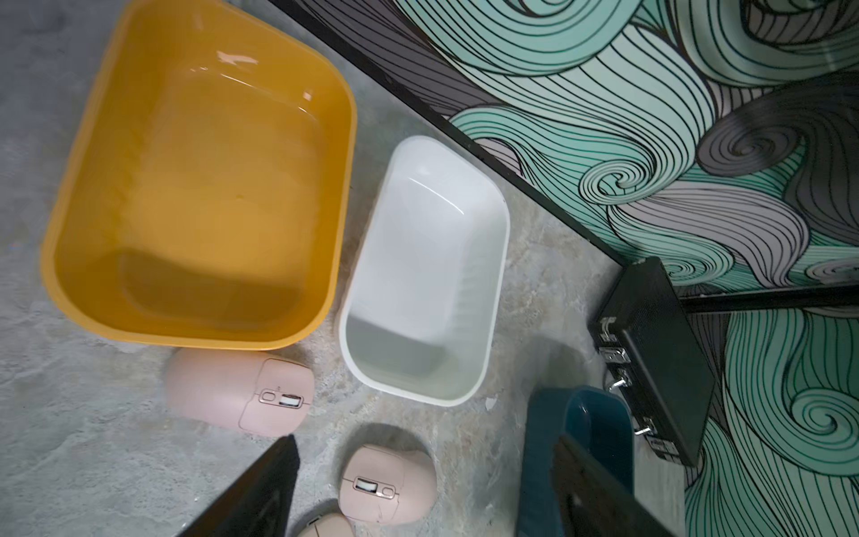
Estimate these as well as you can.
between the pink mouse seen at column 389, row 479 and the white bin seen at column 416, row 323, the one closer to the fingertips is the pink mouse.
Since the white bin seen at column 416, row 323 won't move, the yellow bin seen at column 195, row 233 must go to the right in the image to meet it.
